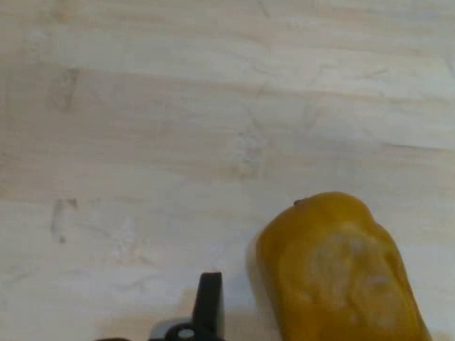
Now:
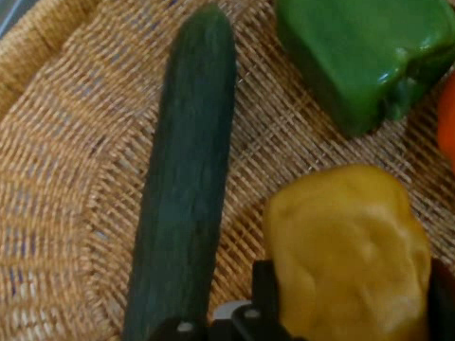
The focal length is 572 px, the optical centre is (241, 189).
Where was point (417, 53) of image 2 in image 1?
out of view
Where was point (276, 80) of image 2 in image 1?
out of view
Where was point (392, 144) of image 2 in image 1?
out of view
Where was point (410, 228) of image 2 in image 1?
moved
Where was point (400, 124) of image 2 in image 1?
out of view
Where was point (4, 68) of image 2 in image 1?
out of view
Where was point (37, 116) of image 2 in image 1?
out of view
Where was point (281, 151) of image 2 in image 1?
out of view
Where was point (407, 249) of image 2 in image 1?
moved
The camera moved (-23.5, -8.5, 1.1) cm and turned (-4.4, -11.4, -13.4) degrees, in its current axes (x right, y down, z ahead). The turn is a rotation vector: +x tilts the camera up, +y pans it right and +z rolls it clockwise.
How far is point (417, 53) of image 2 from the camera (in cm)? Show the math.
Same point in image 1: out of view, so can't triangulate
Estimated depth: about 25.2 cm
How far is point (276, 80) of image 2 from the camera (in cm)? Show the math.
Same point in image 1: out of view, so can't triangulate
Estimated depth: about 32.7 cm
